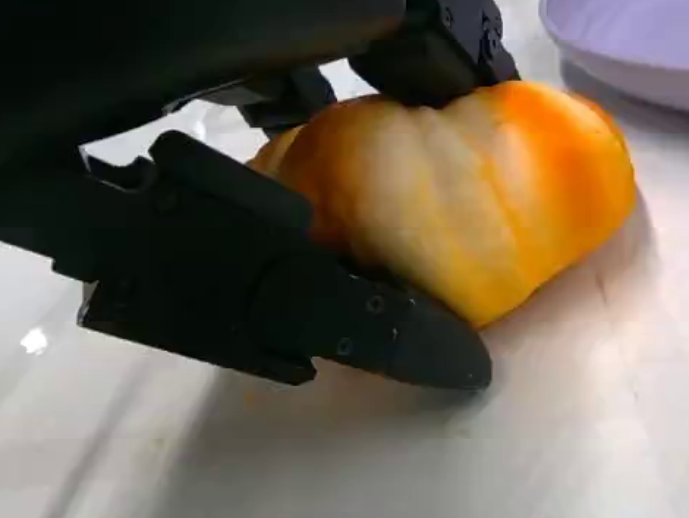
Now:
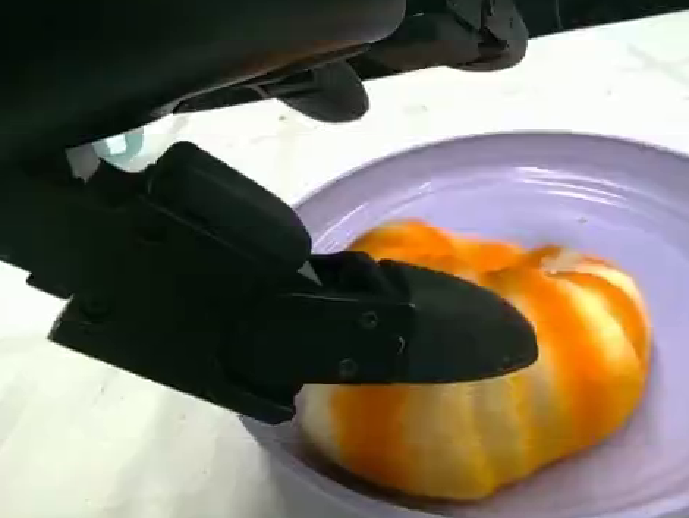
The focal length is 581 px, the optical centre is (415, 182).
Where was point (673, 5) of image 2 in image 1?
out of view
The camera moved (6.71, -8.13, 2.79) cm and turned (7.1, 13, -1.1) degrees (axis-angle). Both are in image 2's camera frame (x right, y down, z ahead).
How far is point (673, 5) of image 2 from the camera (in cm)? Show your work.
Same point in image 1: out of view, so can't triangulate
Depth by eye ≈ 76.4 cm
